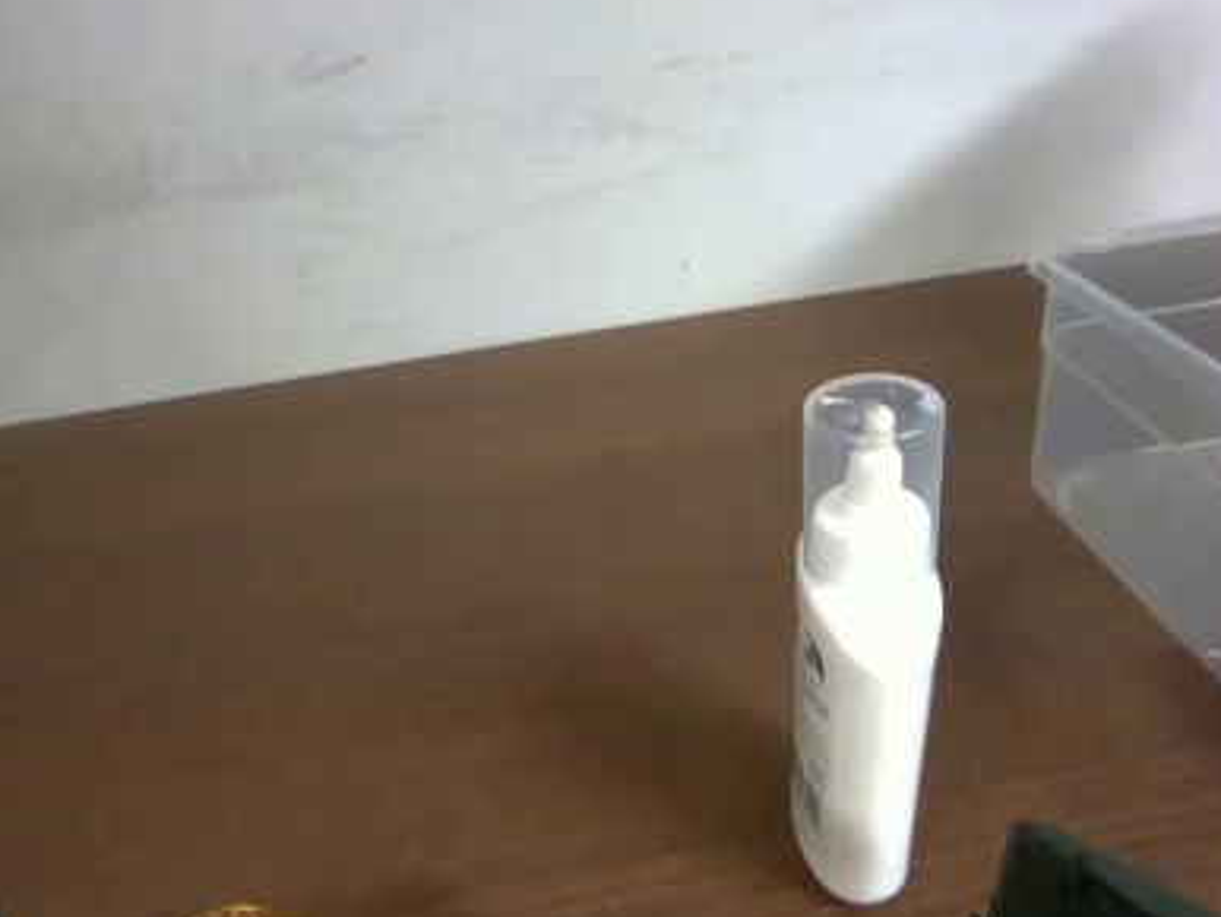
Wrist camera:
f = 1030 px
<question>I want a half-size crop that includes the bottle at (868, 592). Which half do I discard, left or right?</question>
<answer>left</answer>
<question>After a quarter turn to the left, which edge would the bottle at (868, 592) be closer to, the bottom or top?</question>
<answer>top</answer>
